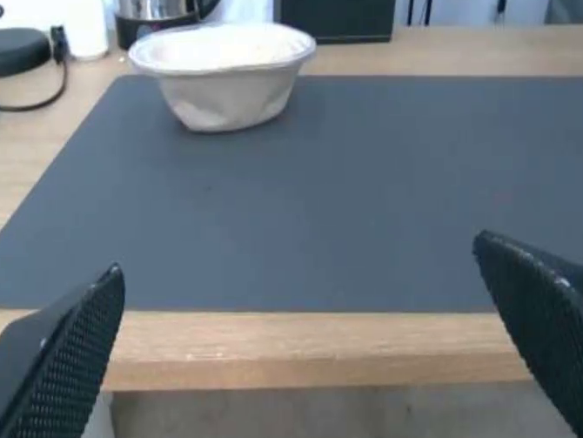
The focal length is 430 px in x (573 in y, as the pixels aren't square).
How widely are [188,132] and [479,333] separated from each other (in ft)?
1.071

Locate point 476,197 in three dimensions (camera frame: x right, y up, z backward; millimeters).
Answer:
(162, 14, -384)

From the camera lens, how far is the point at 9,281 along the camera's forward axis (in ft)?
0.902

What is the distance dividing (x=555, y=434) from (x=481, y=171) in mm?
1017

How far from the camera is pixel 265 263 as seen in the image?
304mm

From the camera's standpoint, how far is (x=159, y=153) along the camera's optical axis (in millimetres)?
421

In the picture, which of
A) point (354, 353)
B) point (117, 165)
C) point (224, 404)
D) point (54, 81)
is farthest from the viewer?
point (224, 404)

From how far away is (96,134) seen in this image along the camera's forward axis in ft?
1.478

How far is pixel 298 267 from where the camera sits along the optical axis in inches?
11.90

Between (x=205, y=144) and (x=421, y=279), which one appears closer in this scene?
(x=421, y=279)

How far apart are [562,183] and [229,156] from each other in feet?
1.030

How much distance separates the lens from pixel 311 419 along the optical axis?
1116mm

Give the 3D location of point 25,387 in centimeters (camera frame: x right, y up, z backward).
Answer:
(-4.8, -2.3, -7.2)

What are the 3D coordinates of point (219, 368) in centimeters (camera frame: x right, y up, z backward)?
(-4.1, -6.4, -23.7)

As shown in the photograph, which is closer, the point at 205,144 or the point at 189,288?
the point at 189,288

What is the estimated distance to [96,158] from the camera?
1.344 feet

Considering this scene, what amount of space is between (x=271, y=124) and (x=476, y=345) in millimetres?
298

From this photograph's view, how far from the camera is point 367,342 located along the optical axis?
9.91 inches

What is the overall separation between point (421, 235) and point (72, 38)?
1.888 feet

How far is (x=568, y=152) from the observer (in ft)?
1.486

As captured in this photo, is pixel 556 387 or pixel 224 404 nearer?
pixel 556 387

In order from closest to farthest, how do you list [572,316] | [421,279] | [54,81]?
[572,316] → [421,279] → [54,81]

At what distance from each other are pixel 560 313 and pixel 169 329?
0.690 feet
